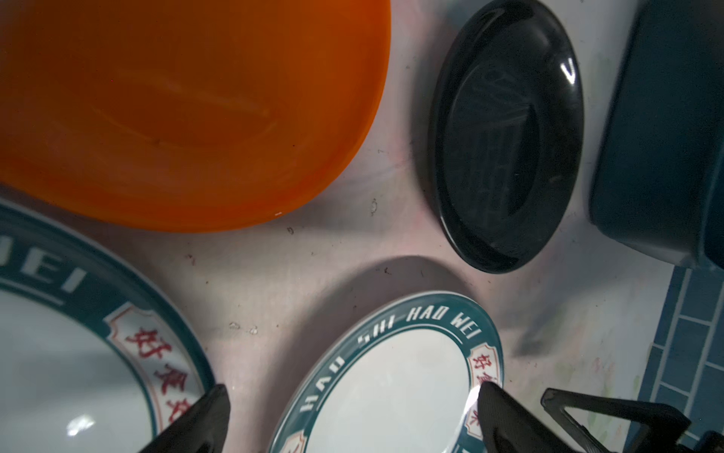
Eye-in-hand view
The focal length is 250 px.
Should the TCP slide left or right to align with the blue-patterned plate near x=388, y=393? Right
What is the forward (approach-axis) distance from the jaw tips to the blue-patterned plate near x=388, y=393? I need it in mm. 41 millimetres
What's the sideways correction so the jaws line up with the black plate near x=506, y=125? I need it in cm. 9.9 centimetres right
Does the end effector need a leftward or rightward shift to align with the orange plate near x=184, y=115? Left
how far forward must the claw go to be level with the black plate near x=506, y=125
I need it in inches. 4.6 inches
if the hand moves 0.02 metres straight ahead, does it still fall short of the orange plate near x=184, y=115 Yes
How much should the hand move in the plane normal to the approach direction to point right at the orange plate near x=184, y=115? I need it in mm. 61 millimetres left, 85 millimetres up
